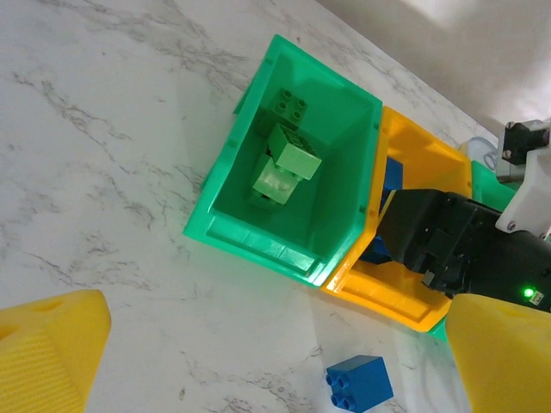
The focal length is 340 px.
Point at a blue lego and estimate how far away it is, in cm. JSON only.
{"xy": [358, 380], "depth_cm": 26.7}
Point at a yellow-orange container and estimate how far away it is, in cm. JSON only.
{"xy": [387, 288], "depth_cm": 28.9}
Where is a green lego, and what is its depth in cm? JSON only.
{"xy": [291, 152], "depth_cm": 25.4}
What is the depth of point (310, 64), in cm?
29.6
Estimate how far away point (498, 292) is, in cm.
19.8
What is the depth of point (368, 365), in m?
0.276
